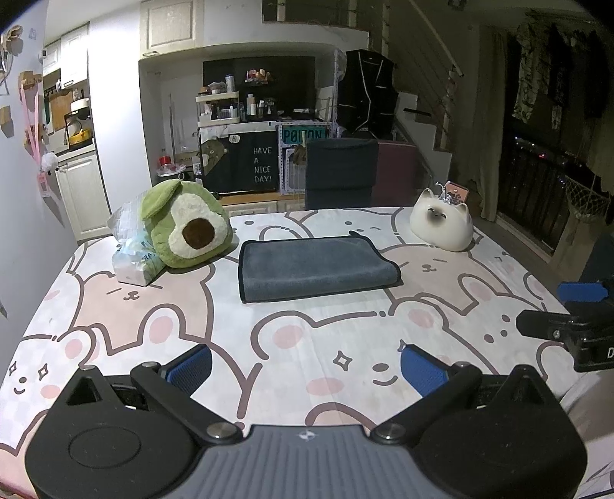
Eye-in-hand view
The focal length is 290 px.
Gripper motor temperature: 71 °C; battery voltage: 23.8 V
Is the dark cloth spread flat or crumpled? Spread flat
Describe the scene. A table with a cartoon animal print cover holds a dark grey cloth, an avocado plush, a white animal-shaped item and a clear plastic package. Black gripper parts with blue pads are visible at the bottom and right edges. Behind the table are chairs, shelves, white cabinets and a staircase.
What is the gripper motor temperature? 71 °C
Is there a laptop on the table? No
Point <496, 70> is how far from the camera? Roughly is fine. 185 cm.
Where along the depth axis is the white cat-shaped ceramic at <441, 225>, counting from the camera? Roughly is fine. 62 cm.
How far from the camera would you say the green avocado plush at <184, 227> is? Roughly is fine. 52 cm.
